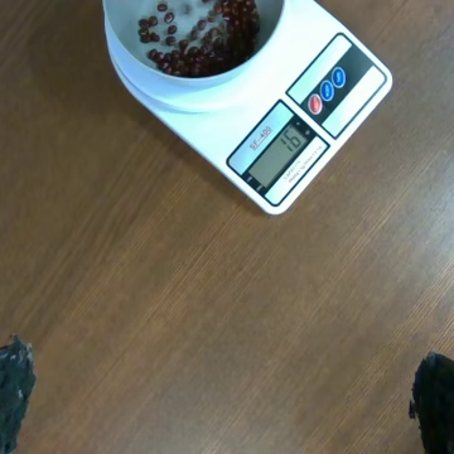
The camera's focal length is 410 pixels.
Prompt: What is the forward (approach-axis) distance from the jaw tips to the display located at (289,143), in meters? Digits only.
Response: 0.255

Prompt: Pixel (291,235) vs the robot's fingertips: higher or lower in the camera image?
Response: higher

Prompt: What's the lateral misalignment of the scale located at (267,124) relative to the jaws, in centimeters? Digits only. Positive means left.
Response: -3.0

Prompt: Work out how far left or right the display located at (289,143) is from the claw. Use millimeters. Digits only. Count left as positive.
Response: -47

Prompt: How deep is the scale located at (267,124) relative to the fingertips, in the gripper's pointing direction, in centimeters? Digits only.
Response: 25.9

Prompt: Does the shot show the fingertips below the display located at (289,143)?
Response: yes

